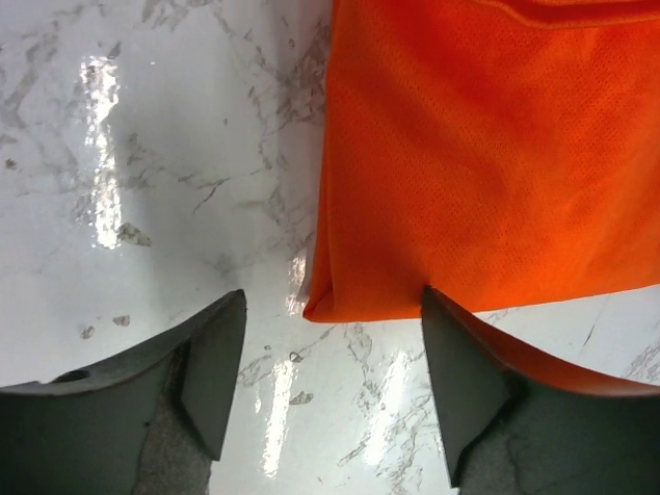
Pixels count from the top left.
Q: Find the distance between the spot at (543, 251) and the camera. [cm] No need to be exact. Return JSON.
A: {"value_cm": 17}
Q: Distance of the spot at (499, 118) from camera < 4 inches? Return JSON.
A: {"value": false}
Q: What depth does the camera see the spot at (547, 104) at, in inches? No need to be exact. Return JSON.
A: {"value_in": 6}
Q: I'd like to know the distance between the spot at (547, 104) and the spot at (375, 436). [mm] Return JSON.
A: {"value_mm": 176}
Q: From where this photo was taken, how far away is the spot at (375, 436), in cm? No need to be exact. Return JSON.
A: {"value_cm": 21}
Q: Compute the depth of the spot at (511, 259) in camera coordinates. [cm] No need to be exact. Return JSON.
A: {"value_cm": 17}
